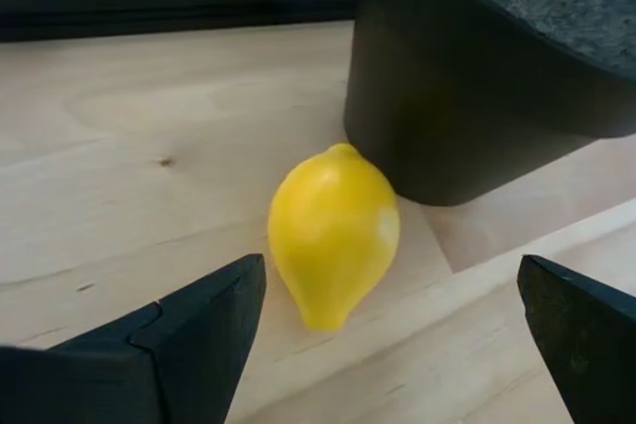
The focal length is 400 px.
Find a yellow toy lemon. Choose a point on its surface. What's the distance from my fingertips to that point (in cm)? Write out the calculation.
Where the fingertips would meet: pixel (392, 275), depth ≈ 11.0 cm
Yellow toy lemon: pixel (334, 212), depth ≈ 12.8 cm
Ahead = object depth - fingertip depth = 12.8 - 11.0 = 1.8 cm
Right of the fingertips ≈ -1.7 cm
Down from the fingertips ≈ -1.7 cm
Straight-line distance = sqrt(ahead^2 + right^2 + down^2) = sqrt(1.8^2 + (-1.7)^2 + (-1.7)^2) = 3.0 cm
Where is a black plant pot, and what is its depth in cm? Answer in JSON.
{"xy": [477, 100], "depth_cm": 11.0}
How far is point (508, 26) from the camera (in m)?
0.09
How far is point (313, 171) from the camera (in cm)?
13.7
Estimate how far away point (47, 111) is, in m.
0.16
